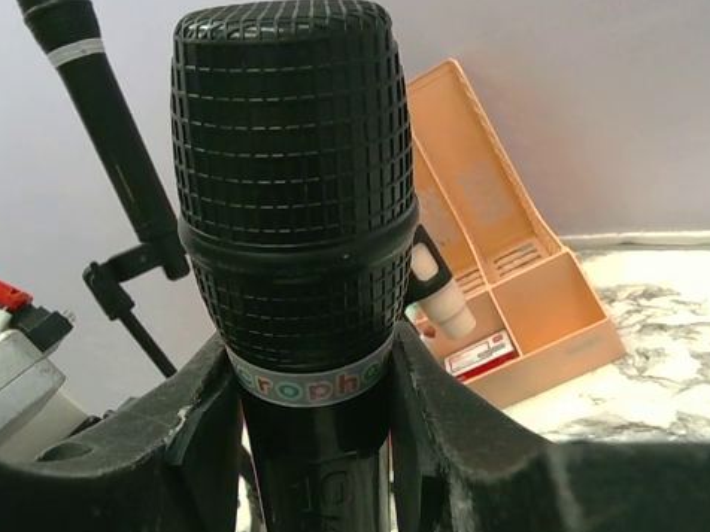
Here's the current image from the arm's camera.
What distance separates the surface at (676, 184) from the camera (cm)? A rough figure will do. 62 centimeters
Who is nearer to the camera, the surface at (579, 246) or the surface at (425, 353)? the surface at (425, 353)
Need depth of the surface at (209, 452) from the camera. In cm, please. A rough figure will do. 9 centimeters
